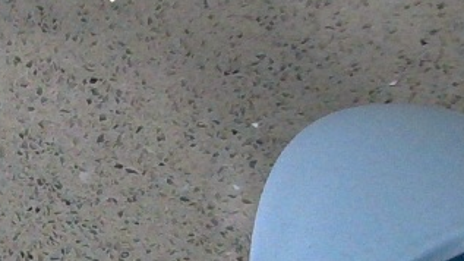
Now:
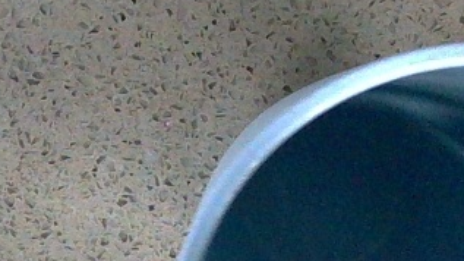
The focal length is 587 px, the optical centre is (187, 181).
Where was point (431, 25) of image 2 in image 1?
out of view
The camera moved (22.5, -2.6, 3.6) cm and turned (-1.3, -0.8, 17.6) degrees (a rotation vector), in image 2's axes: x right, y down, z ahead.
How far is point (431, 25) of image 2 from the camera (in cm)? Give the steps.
Same point in image 1: out of view, so can't triangulate
Estimated depth ≈ 17.8 cm
